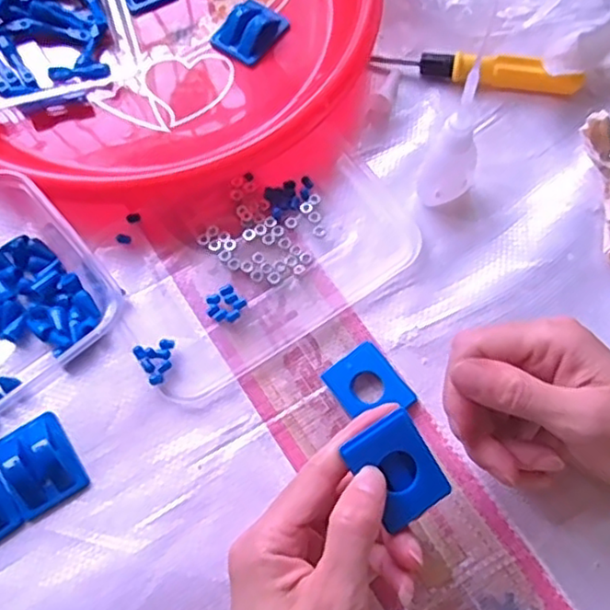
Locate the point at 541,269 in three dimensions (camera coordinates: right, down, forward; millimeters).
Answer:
(134, -20, 364)

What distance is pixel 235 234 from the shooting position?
37.8cm

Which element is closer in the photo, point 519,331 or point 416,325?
point 519,331

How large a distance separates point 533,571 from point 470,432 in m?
0.082

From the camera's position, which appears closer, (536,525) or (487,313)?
(536,525)

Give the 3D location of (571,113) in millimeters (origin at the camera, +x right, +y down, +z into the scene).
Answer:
(169, -121, 407)

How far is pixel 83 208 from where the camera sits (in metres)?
0.382

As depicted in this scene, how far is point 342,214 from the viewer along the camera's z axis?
1.262ft

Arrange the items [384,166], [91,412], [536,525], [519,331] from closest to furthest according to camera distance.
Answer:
[519,331] → [536,525] → [91,412] → [384,166]

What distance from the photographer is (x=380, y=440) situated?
0.277m

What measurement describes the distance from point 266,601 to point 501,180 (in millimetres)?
272

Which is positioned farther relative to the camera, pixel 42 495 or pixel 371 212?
pixel 371 212

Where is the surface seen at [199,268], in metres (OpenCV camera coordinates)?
(-0.059, -0.021, 0.376)

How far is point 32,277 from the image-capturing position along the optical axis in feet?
1.212

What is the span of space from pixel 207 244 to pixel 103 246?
5.8 cm

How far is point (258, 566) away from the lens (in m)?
0.258

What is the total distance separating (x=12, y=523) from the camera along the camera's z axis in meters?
0.325

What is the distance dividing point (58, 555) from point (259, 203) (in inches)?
8.29

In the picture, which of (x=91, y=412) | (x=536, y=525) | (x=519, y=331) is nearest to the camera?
(x=519, y=331)

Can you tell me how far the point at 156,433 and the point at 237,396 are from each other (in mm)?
45

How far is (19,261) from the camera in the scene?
0.374 metres

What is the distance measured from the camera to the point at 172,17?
563mm

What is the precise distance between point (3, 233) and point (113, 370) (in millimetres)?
105
